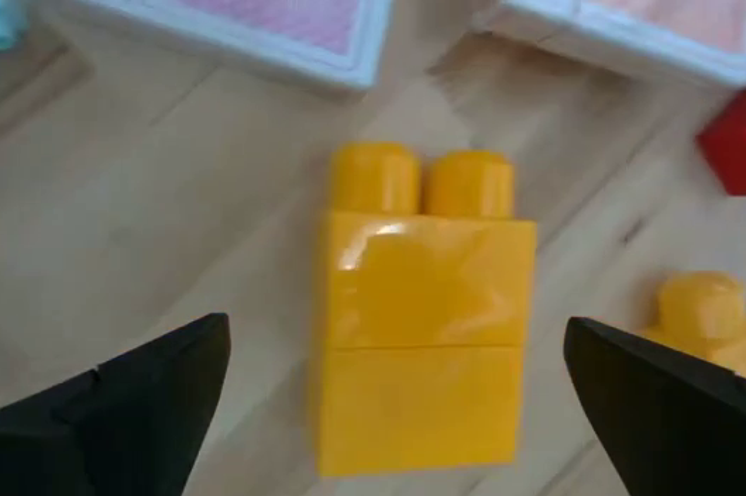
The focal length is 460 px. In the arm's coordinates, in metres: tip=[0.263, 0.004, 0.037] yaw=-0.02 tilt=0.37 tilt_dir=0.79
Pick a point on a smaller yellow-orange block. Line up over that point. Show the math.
Smaller yellow-orange block: pixel (712, 336)
Going straight down, the gripper lands at: (378, 316)
Error right in the picture ≈ 0.125 m
Error up in the picture ≈ -0.015 m
Picture right, in the arm's axes = (cos(yaw), sin(yaw)) = (cos(-0.02), sin(-0.02)) = (1.000, -0.020)
Picture up, in the arm's axes = (-sin(yaw), cos(yaw)) = (0.020, 1.000)
Move = error right × picture right + error up × picture up = 0.125 × (1.000, -0.020) + (-0.015) × (0.020, 1.000) = (0.125, -0.017) m
New position = tip + move = (0.263, 0.004) + (0.125, -0.017) = (0.388, -0.013) m
Distance to move = √(0.125² + (-0.017)²) = 0.126 m
Lined up already (within 0.02 m)? 0.126 ≥ 0.02, so no
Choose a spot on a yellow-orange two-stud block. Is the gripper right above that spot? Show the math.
Yellow-orange two-stud block: pixel (425, 310)
Going straight down, the gripper lands at: (378, 316)
Error right in the picture ≈ 0.013 m
Error up in the picture ≈ 0.001 m
Picture right, in the arm's axes = (cos(yaw), sin(yaw)) = (cos(-0.02), sin(-0.02)) = (1.000, -0.020)
Picture up, in the arm's axes = (-sin(yaw), cos(yaw)) = (0.020, 1.000)
Move = error right × picture right + error up × picture up = 0.013 × (1.000, -0.020) + 0.001 × (0.020, 1.000) = (0.013, 0.001) m
New position = tip + move = (0.263, 0.004) + (0.013, 0.001) = (0.276, 0.005) m
Distance to move = √(0.013² + 0.001²) = 0.013 m
Lined up (within 0.02 m)? 0.013 < 0.02, so yes
